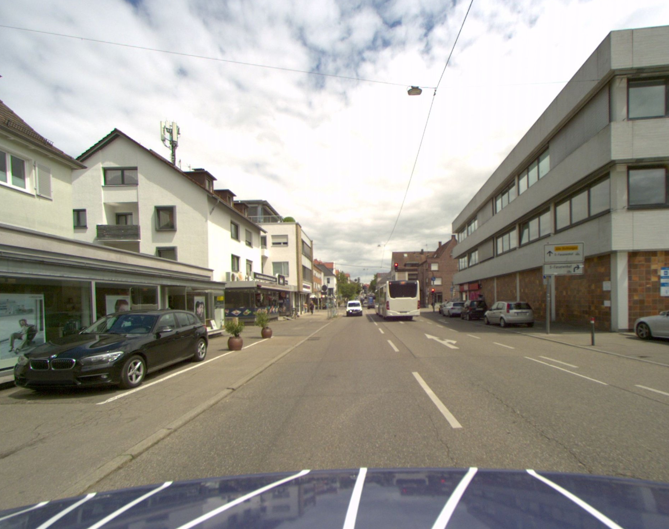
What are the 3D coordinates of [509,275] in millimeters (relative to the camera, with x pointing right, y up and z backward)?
(14208, -918, -25144)

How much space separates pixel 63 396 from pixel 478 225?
35094 millimetres

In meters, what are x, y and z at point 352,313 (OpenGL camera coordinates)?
(2.11, -5.55, -35.68)

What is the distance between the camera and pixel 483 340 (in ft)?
42.0

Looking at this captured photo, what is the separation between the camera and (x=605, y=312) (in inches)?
524

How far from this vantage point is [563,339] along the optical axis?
39.6 feet

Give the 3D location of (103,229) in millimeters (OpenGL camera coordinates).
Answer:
(-14631, 2016, -22823)

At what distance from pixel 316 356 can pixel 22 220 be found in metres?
12.8

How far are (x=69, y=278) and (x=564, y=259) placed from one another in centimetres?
1614

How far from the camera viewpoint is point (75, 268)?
29.2 ft

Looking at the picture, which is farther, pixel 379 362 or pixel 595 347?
pixel 595 347

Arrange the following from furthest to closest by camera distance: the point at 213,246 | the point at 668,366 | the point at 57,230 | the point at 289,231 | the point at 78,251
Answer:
the point at 289,231
the point at 213,246
the point at 57,230
the point at 78,251
the point at 668,366

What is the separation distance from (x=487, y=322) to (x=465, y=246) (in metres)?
20.8

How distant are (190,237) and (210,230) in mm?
1351

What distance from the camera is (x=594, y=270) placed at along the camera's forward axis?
1423 centimetres

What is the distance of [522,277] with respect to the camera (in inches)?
886

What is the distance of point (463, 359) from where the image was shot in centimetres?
844

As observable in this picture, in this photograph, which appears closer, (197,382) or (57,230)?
(197,382)

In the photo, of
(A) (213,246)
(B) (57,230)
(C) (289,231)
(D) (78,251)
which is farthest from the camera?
(C) (289,231)

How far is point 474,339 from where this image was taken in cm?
1312

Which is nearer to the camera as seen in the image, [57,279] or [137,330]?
[57,279]

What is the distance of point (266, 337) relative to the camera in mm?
14432

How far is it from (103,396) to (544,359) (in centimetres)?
1003
